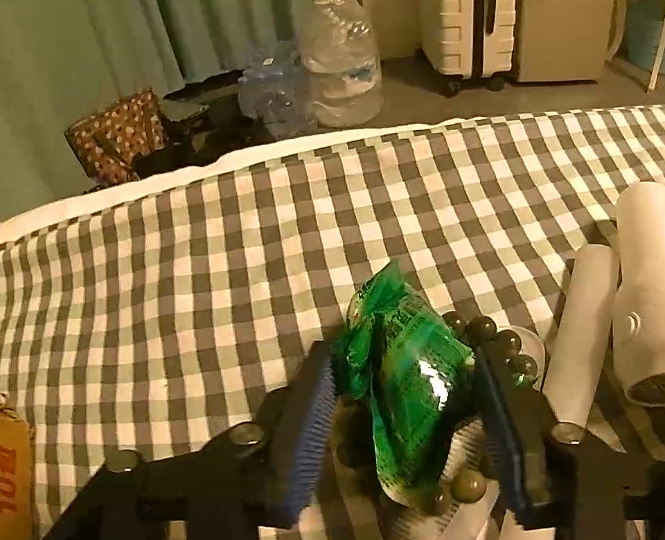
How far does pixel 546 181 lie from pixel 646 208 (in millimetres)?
61

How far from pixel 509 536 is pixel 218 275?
0.163 m

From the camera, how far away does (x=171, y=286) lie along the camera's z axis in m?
0.199

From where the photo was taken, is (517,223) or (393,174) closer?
(517,223)

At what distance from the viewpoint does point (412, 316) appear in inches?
4.92

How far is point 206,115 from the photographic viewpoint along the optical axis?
4.752 feet

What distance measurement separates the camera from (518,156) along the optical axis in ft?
0.685

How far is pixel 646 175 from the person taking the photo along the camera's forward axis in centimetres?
19.1

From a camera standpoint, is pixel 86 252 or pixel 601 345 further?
pixel 86 252

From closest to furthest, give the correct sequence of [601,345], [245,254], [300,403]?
1. [300,403]
2. [601,345]
3. [245,254]

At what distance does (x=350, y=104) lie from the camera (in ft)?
4.204

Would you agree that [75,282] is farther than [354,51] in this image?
No

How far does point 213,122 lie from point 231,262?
1342 mm

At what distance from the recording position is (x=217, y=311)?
0.616 ft

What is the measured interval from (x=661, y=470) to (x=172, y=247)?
0.217 meters

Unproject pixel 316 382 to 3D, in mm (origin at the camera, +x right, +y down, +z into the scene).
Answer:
(-4, 27, 100)

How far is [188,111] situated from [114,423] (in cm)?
152.7

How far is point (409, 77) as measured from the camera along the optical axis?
4.929 ft

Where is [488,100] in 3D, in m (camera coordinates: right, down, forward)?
(0.540, -0.602, 1.353)

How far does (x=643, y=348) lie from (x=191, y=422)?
170 millimetres

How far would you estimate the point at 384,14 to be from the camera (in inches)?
59.57

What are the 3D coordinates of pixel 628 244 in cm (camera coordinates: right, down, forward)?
(12.2, -0.9, 14.7)

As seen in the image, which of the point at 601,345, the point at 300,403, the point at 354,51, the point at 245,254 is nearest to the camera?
the point at 300,403
